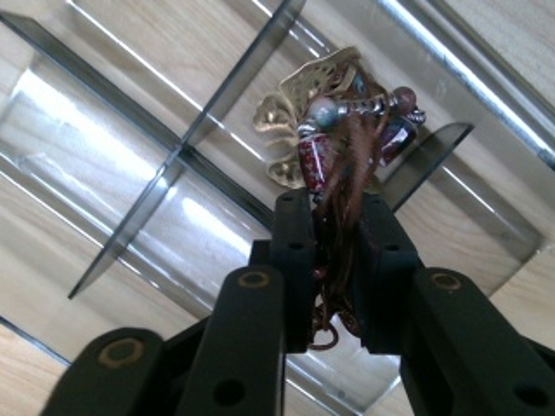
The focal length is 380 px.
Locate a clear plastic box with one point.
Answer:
[146, 163]

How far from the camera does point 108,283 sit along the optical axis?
0.151 m

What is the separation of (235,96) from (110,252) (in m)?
0.076

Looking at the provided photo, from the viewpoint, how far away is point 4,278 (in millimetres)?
154

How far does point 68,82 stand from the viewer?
0.132m

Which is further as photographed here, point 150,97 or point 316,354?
point 316,354

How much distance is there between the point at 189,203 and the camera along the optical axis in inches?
5.52

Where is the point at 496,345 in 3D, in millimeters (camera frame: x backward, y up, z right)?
(-54, -20, 32)

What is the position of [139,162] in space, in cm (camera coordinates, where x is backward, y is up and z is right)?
(-13.7, 1.6, -4.9)

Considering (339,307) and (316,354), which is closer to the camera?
(339,307)

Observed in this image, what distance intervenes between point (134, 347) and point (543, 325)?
15.3 cm

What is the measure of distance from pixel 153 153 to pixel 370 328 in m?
0.097

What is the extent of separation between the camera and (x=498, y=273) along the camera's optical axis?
5.42 inches

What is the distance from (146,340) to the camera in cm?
6.1

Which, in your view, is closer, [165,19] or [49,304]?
[165,19]

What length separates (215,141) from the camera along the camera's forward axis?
13.3 cm

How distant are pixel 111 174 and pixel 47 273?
1.97 inches

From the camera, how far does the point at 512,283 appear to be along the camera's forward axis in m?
0.138
